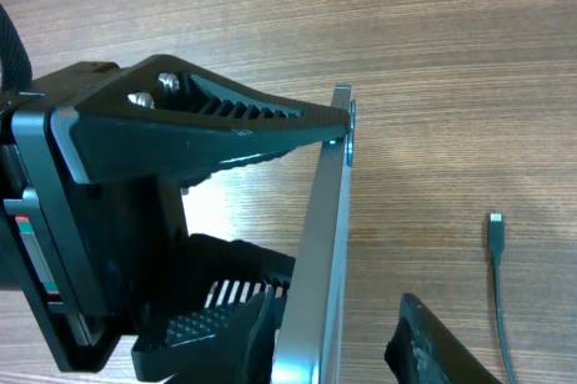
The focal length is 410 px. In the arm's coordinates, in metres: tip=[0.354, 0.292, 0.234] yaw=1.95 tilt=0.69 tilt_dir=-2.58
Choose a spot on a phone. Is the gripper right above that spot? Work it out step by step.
Phone: at (320, 240)
Where the gripper would land: (334, 311)
Offset right in the image: about -0.003 m
Offset up in the image: about 0.016 m
Image right, in the arm's axes = (cos(yaw), sin(yaw)) = (cos(1.95), sin(1.95)) = (-0.370, 0.929)
Image up, in the arm's axes = (-sin(yaw), cos(yaw)) = (-0.929, -0.370)
Move = offset right * image right + offset up * image up = -0.003 * (-0.370, 0.929) + 0.016 * (-0.929, -0.370) = (-0.014, -0.009) m
Target = tip + move = (0.354, 0.292) + (-0.014, -0.009) = (0.340, 0.283) m
Length of the move = sqrt((-0.014)^2 + (-0.009)^2) = 0.017 m
Lined up (within 0.02 m)? 0.017 < 0.02, so yes
